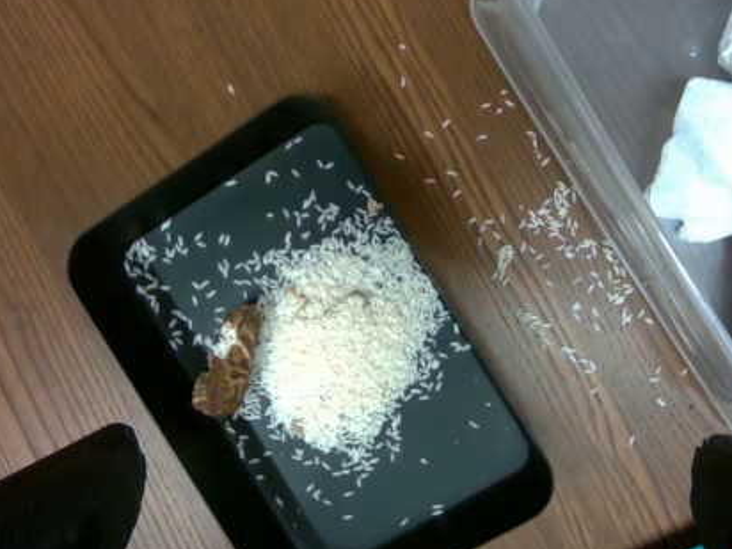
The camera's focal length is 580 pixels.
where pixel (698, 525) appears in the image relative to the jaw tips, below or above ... Below.
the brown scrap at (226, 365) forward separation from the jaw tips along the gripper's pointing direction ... 213 mm.
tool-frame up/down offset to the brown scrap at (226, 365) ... 141 mm down.
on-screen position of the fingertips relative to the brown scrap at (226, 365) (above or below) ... Below.
